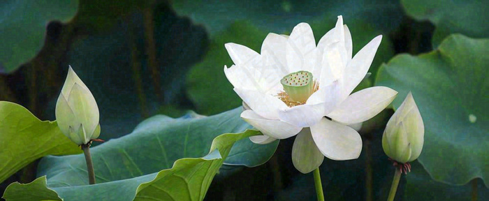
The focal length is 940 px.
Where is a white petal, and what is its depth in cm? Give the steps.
Location: (363, 105)
Edges: (331, 118), (397, 91)
Size in pixels = sqrt((397 - 331)^2 + (118 - 91)^2) = 71 px
Real size: about 8.8 cm
Depth = focal length * real size / size in pixels = 940 * 8.8 / 71 = 116.5 cm
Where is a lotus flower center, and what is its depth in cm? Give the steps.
Location: (297, 88)
Edges: (282, 100), (311, 76)
Size in pixels = sqrt((311 - 282)^2 + (100 - 76)^2) = 38 px
Real size: about 4.9 cm
Depth = focal length * real size / size in pixels = 940 * 4.9 / 38 = 121.2 cm
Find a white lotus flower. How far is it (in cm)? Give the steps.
Location: (309, 97)
Edges: (225, 47), (369, 118)
Size in pixels = sqrt((369 - 225)^2 + (118 - 47)^2) = 161 px
Real size: about 20.1 cm
Depth = focal length * real size / size in pixels = 940 * 20.1 / 161 = 117.4 cm
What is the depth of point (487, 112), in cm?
173.3
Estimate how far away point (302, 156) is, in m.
1.179
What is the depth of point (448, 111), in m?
1.739
